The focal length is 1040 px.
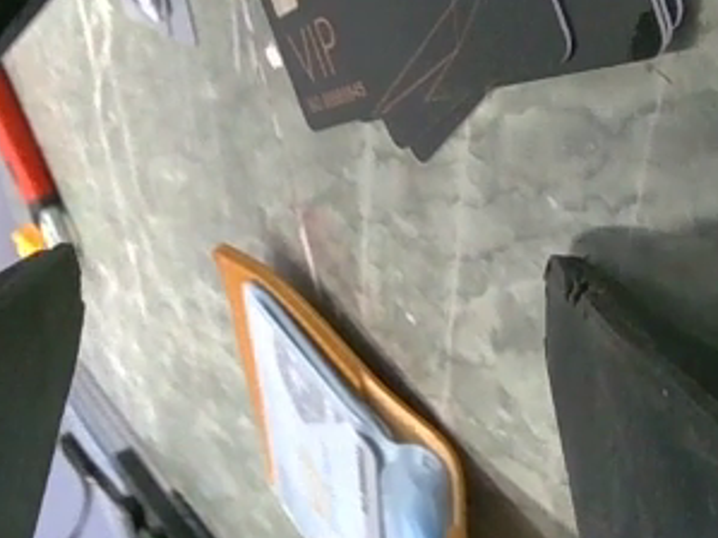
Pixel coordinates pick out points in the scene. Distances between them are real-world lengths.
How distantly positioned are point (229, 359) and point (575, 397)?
0.23m

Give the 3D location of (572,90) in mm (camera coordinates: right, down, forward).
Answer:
(28, -23, 134)

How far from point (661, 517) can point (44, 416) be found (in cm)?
7.6

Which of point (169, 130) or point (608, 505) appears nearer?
point (608, 505)

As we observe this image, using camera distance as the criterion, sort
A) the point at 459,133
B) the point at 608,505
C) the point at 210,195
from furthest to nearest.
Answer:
the point at 210,195 > the point at 459,133 > the point at 608,505

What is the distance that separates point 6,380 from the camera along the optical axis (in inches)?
4.68

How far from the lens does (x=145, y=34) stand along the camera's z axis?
287 mm

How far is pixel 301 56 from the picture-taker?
0.664 ft

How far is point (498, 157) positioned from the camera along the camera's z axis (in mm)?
156

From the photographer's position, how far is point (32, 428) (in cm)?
12.9

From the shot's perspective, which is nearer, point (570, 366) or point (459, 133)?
point (570, 366)

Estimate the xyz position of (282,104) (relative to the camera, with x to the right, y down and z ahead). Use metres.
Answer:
(-0.017, -0.036, 0.222)

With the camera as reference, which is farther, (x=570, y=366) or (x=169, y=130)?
(x=169, y=130)

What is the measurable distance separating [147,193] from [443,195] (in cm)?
20.1

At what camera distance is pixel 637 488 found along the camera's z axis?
0.343 feet

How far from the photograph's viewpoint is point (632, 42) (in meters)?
0.12

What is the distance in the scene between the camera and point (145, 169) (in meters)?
0.34

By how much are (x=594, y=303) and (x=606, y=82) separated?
28 millimetres

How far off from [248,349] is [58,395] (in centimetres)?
14.1

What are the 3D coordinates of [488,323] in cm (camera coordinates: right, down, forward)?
(2.2, 0.9, 18.1)

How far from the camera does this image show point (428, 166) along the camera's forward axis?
17.7 centimetres

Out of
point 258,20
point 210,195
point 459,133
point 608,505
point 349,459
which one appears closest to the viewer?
point 608,505

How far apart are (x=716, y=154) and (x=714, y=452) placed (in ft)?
0.15
